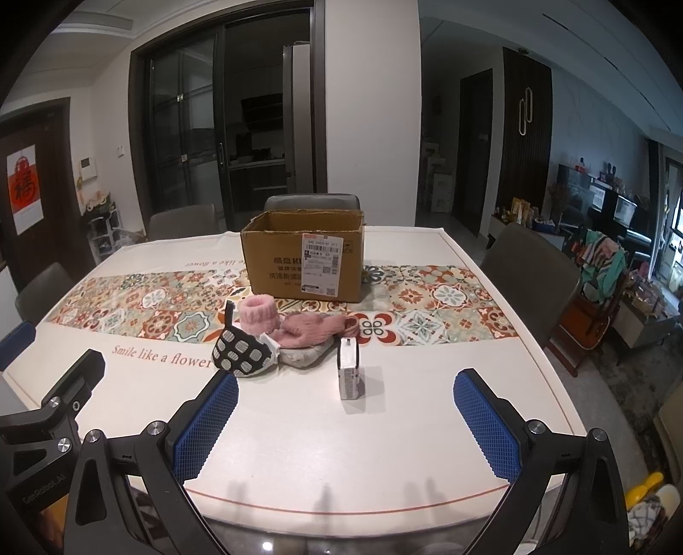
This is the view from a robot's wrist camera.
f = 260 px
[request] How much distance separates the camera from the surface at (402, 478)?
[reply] 24.2 cm.
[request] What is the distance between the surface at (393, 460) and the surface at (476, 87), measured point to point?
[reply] 366.6 cm.
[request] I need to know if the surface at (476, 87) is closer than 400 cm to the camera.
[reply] Yes.
